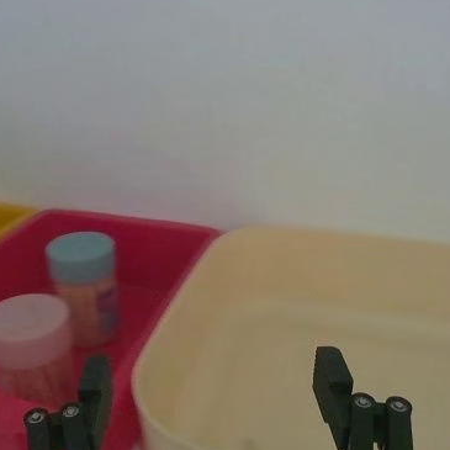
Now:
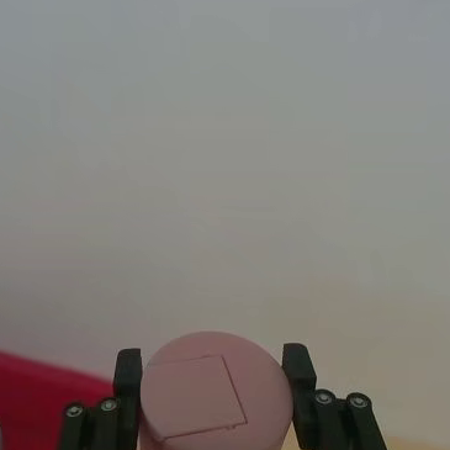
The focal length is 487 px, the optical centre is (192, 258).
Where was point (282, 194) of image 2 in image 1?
[335, 22]
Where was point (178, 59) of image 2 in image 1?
out of view
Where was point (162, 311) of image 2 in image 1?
[236, 154]
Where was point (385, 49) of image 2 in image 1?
out of view
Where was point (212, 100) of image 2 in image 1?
out of view
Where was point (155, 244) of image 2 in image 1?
[229, 91]
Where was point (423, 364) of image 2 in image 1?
out of view
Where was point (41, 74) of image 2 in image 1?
out of view
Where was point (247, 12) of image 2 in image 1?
out of view
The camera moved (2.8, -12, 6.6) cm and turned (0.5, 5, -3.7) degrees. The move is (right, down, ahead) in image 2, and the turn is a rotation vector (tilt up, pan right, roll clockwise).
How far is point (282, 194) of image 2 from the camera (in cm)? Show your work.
Same point in image 1: (335, 22)
Lens distortion: small
With the camera's turn undone = (335, 22) rotated by (-0.5, -5, 3.7) degrees = (304, 41)
Shift in y = 41 - 194 = -153 px
Pixels from centre = 41 - 258 = -217 px
Depth = (focal length * move down - pixels from centre * move ahead) / shift = (487 * (-12) - (-217) * 6.6) / (-153) = (-5844 - (-1432.2)) / (-153) = -4411.8 / (-153) = 28.8 cm
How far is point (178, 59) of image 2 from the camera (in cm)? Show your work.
Same point in image 1: out of view, so can't triangulate
Depth by eye ~ 26.4 cm
